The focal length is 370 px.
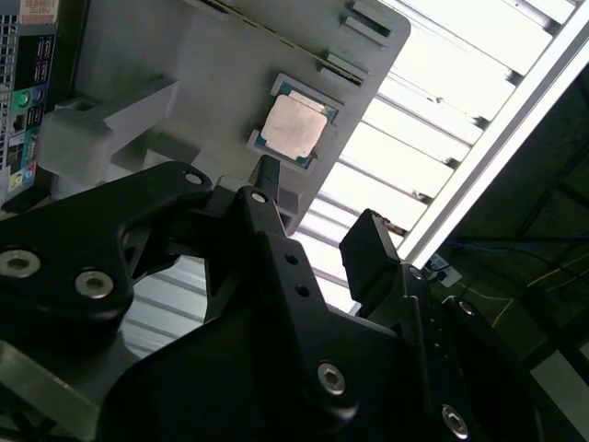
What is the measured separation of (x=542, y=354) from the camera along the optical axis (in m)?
1.555

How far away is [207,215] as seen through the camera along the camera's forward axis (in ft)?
0.342

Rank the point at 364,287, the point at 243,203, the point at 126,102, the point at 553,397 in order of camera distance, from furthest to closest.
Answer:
the point at 553,397 → the point at 126,102 → the point at 364,287 → the point at 243,203

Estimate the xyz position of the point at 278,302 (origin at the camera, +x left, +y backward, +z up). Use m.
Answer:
(0.003, -0.073, -0.017)

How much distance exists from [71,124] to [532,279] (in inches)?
62.83

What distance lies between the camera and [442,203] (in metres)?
0.339

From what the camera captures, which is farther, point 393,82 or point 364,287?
point 393,82

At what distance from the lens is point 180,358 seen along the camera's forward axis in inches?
2.44

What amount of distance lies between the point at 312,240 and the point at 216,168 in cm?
11.6

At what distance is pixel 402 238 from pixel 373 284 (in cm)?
24.4

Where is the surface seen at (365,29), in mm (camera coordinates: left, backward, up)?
(-49, -244, 128)

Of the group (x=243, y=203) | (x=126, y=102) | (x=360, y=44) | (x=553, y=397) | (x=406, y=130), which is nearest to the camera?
(x=243, y=203)

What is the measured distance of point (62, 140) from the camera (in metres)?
0.165

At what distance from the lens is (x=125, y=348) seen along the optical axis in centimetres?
6.4

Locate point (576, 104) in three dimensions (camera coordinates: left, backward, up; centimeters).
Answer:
(-84.0, -106.7, 34.0)

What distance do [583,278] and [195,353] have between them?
1.737 metres

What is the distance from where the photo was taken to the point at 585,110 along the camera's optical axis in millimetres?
1076

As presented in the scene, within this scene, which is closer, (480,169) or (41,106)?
(41,106)

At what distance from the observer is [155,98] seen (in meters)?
0.249

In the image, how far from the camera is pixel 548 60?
277mm

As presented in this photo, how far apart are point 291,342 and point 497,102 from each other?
30.9 centimetres

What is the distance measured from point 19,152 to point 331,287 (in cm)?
30.2

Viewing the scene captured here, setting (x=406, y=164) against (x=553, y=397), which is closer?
(x=406, y=164)
